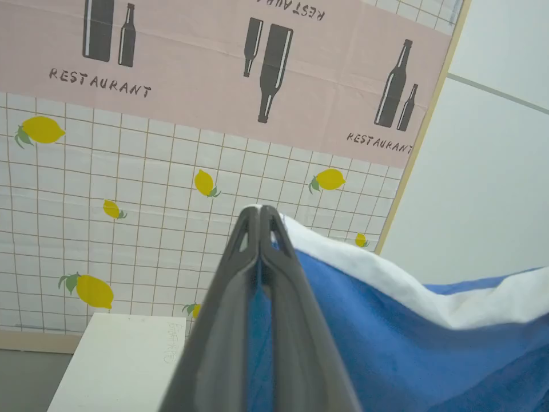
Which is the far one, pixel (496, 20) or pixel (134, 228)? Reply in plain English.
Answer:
Pixel (496, 20) sits farther back.
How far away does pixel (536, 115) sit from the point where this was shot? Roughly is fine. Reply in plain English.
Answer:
Pixel (536, 115) sits about 39 inches away.
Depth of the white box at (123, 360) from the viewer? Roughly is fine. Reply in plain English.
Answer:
I'd say 22 inches.
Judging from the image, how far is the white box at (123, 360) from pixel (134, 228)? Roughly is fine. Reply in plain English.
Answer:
~11 inches
